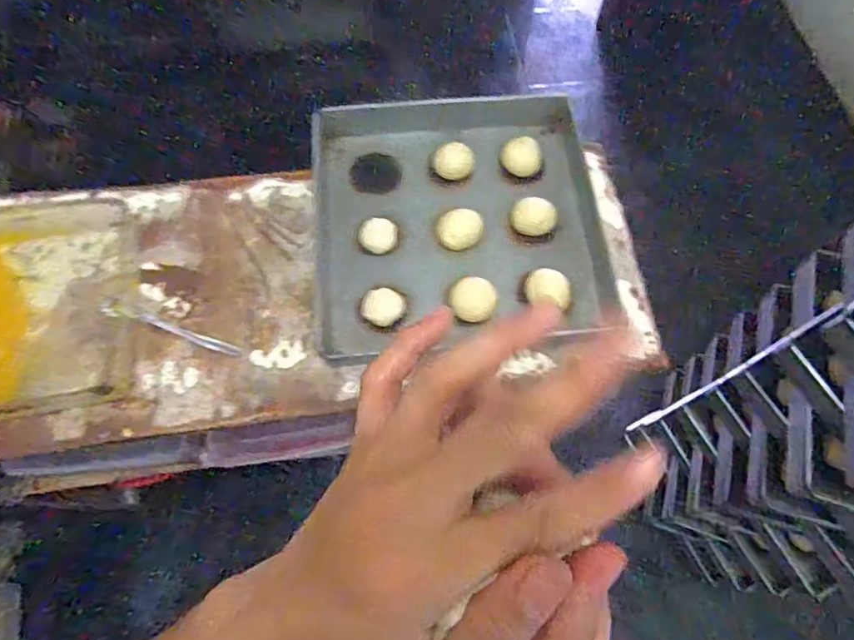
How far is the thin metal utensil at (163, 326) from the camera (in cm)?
75.4
